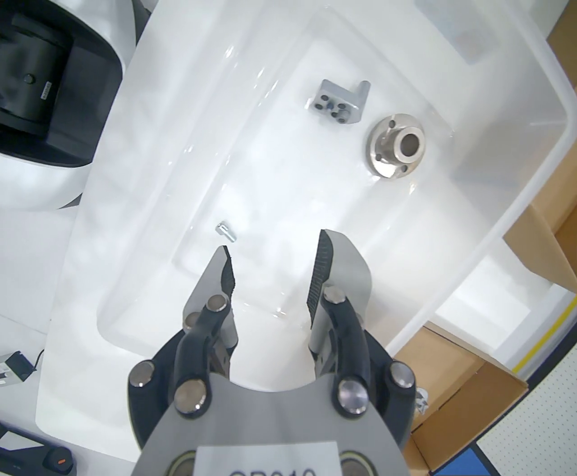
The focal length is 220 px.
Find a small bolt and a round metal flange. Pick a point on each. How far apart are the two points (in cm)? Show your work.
Small bolt: pixel (225, 231), depth ≈ 21.5 cm
Round metal flange: pixel (398, 146), depth ≈ 18.7 cm
Difference in the image plane ≈ 17.7 cm
Depth difference = 21.5 − 18.7 = 2.8 cm
Distance = √(difference in the image plane² + depth difference²) = √(17.7² + 2.8²) = 17.9 cm
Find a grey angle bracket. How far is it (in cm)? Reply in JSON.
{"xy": [340, 104], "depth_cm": 17.4}
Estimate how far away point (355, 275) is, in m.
0.09
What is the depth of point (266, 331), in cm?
26.3
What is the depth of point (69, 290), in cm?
21.7
